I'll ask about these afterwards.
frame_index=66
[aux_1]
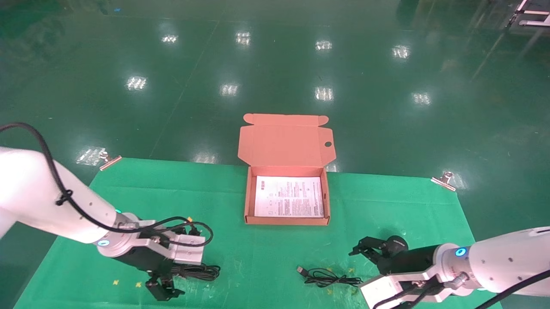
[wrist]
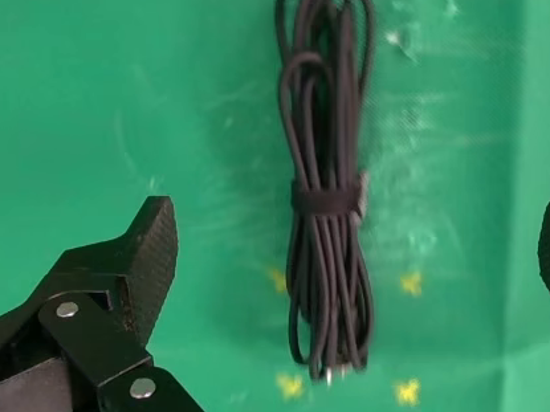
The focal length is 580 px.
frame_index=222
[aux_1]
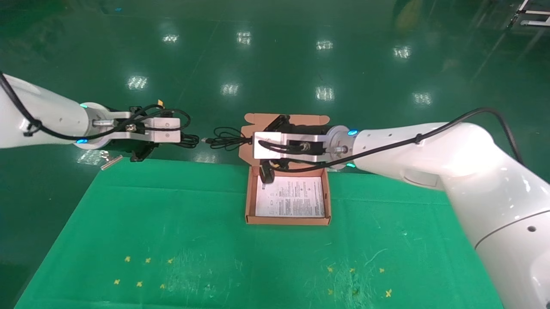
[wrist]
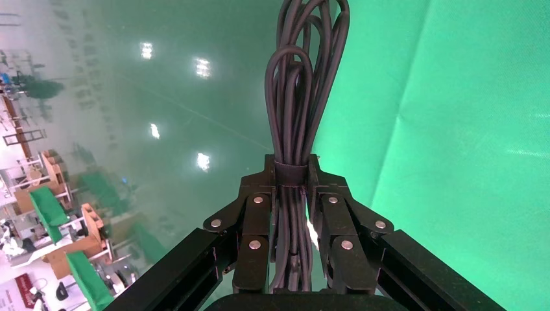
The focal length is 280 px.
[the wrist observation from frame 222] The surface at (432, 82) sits thirty-one centimetres from the camera.
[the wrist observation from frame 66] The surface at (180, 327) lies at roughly twenty-six centimetres from the camera.
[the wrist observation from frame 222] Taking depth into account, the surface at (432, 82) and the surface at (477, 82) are four centimetres apart.
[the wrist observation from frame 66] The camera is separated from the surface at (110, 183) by twenty-four centimetres.
